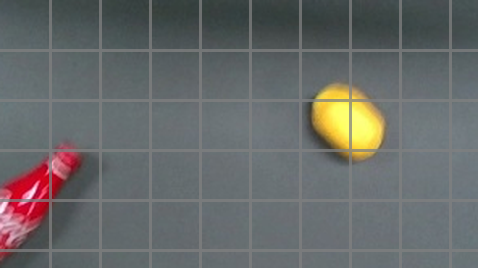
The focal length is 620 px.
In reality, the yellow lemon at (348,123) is 6.2 cm wide.
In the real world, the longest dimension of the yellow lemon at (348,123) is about 8.7 cm.
